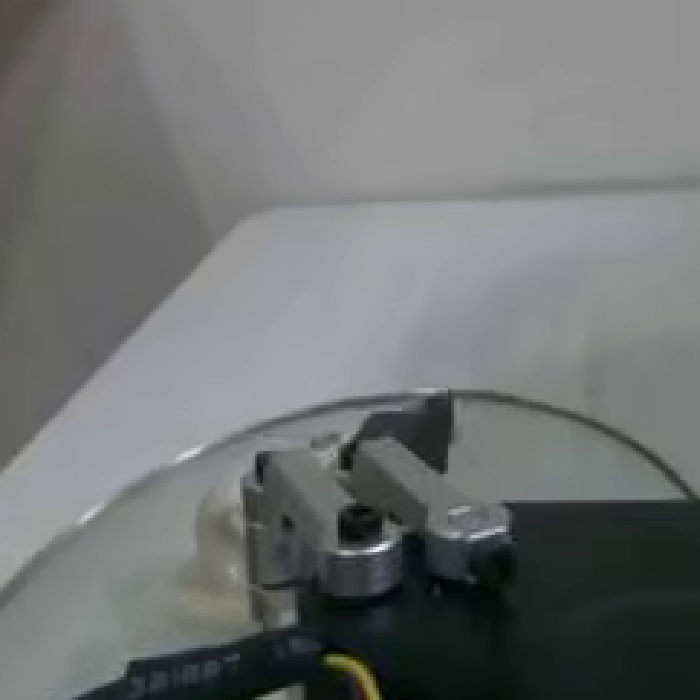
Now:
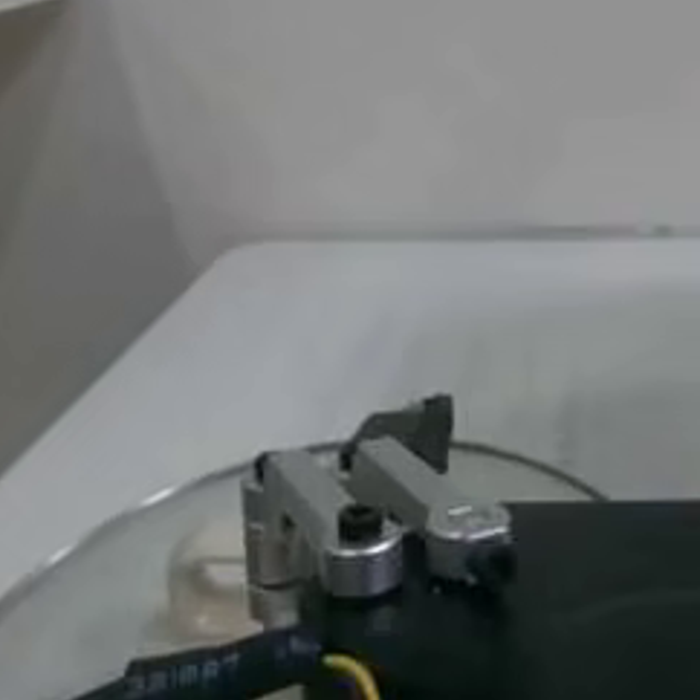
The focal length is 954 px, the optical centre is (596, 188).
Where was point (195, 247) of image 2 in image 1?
[212, 213]
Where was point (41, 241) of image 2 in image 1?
[60, 215]
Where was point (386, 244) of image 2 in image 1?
[403, 205]
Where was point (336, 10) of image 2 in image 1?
out of view
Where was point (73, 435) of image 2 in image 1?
[98, 400]
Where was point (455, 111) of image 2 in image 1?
[468, 67]
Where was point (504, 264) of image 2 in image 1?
[523, 220]
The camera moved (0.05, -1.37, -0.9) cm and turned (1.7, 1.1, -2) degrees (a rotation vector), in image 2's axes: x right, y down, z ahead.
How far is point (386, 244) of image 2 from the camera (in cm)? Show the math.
In image 1: (403, 205)
Lens distortion: small
Corrected for the turn = (403, 205) rotated by (-1.7, -1.1, 2) degrees = (383, 226)
Shift in y = 226 - 244 = -18 px
Pixels from centre = 226 - 188 = 38 px
Depth = (focal length × move down - pixels from centre × move ahead) / shift = (954 × (-1.37) - 38 × (-0.9)) / (-18) = (-1306.98 - (-34.2)) / (-18) = -1272.78 / (-18) = 70.7 cm
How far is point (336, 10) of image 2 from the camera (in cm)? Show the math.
In image 1: out of view, so can't triangulate
Depth by eye ≈ 68.0 cm
